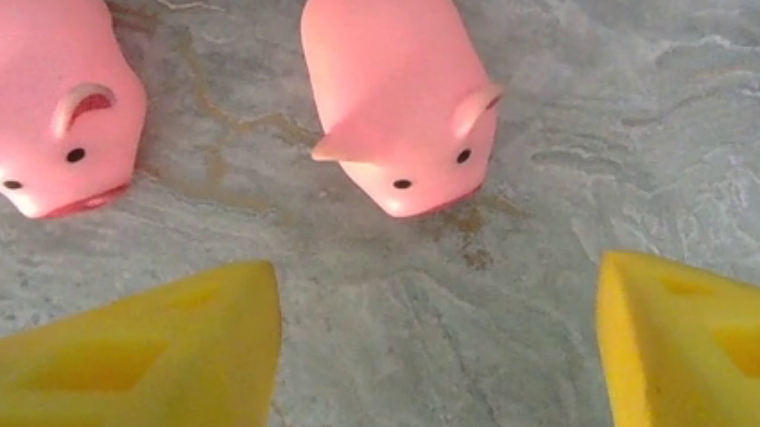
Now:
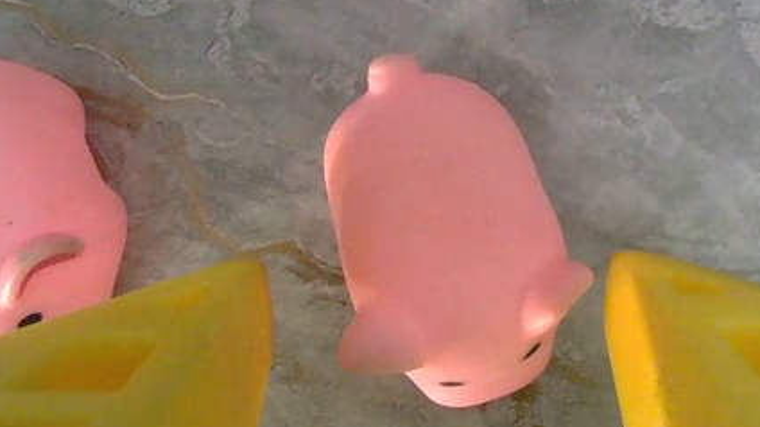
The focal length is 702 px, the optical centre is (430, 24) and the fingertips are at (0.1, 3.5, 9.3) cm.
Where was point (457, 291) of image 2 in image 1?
[403, 105]
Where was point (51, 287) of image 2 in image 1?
[92, 130]
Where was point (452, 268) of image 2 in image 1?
[399, 89]
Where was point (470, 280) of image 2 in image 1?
[414, 101]
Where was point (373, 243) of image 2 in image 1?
[339, 77]
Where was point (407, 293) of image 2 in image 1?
[364, 109]
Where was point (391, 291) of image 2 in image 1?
[352, 108]
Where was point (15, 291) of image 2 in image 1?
[65, 126]
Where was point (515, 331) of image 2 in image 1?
[448, 133]
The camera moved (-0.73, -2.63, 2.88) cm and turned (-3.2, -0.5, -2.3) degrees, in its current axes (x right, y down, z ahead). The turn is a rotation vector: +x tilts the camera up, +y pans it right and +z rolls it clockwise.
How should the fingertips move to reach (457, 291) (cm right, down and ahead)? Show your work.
Match in image 1: (403, 105)
Lens distortion: small
Without the rotation = (403, 105) rotated by (3.2, 0.5, 2.3) degrees = (407, 64)
Disparity in y = 64 − 291 = -227 px
Pixels from centre = 64 − 24 = 40 px
Depth = (focal length × move down − pixels from centre × move ahead) ÷ disparity = (702 × (-2.63) − 40 × 2.88) ÷ (-227) = (-1846.26 − 115.2) ÷ (-227) = -1961.46 ÷ (-227) = 8.6 cm
Right of the camera = (x − centre x) × depth ÷ focal length = (457 − 430) × 8.6 ÷ 702 = 0.3 cm
Down from the camera = (y − centre y) × depth ÷ focal length = (291 − 24) × 8.6 ÷ 702 = 3.3 cm
From the fingertips = (right, down, depth) − fingertips = (0.3, 3.3, 8.6) − (0.1, 3.5, 9.3) = (0.2, -0.2, -0.7) cm
Between the fingers? yes
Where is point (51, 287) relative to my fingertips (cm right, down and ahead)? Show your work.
Match in image 1: (92, 130)
Lens distortion: small
Without the rotation = (92, 130) rotated by (3.2, 0.5, 2.3) degrees = (98, 77)
Disparity in y = 77 − 287 = -210 px
Pixels from centre = 77 − 24 = 53 px
Depth = (focal length × move down − pixels from centre × move ahead) ÷ disparity = (702 × (-2.63) − 53 × 2.88) ÷ (-210) = (-1846.26 − 152.64) ÷ (-210) = -1998.9 ÷ (-210) = 9.5 cm
Right of the camera = (x − centre x) × depth ÷ focal length = (51 − 430) × 9.5 ÷ 702 = -5.1 cm
Down from the camera = (y − centre y) × depth ÷ focal length = (287 − 24) × 9.5 ÷ 702 = 3.6 cm
From the fingertips = (right, down, depth) − fingertips = (-5.1, 3.6, 9.5) − (0.1, 3.5, 9.3) = (-5.2, 0.1, 0.2) cm
Between the fingers? no
